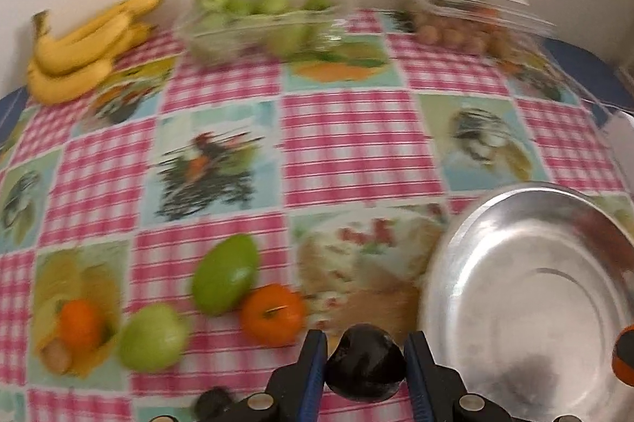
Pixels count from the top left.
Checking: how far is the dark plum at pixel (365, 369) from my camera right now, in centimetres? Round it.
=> 10 cm
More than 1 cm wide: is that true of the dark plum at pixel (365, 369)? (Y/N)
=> Y
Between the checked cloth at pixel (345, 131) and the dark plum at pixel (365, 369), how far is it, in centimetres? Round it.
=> 22 cm
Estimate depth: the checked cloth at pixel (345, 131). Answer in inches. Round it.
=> 11 in
